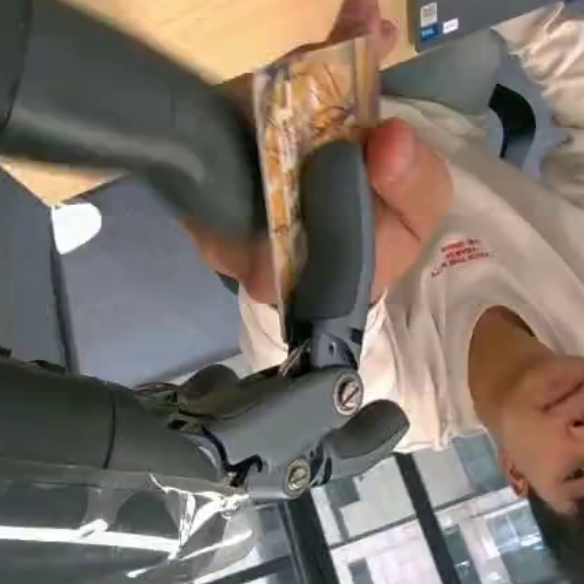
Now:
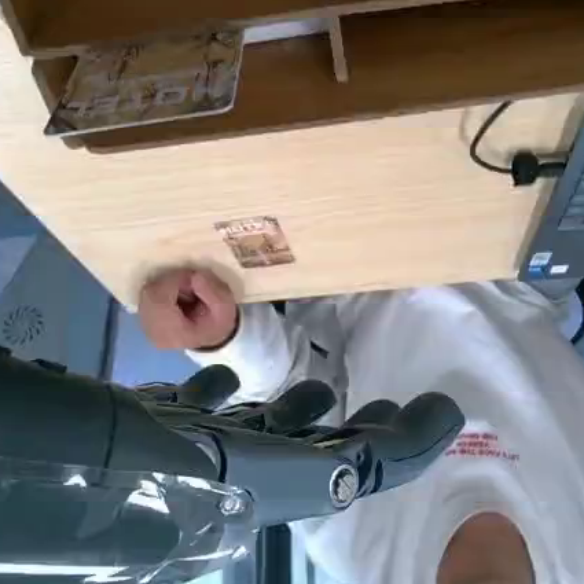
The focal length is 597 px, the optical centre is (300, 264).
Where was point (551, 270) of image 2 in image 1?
[444, 28]
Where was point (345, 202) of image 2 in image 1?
out of view
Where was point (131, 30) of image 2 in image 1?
out of view
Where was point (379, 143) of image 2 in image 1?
out of view
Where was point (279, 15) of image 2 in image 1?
out of view
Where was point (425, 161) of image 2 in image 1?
out of view
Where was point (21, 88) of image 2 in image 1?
out of view
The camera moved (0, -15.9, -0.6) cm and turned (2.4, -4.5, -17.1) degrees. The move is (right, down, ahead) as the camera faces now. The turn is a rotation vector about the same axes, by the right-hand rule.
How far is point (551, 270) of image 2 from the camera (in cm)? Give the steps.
In image 1: (444, 28)
Lens distortion: small
Without the rotation = (444, 28) rotated by (-2.4, 4.5, 17.1) degrees = (552, 110)
Shift in y = 110 − 270 = -160 px
Pixels from centre = 110 − 264 = -154 px
Depth = (focal length × move down − pixels from centre × move ahead) ÷ shift = (597 × (-15.9) − (-154) × (-0.6)) ÷ (-160) = (-9492.3 − 92.4) ÷ (-160) = -9584.7 ÷ (-160) = 59.9 cm
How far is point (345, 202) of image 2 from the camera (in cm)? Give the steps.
In image 1: out of view, so can't triangulate
Depth ≈ 49.4 cm
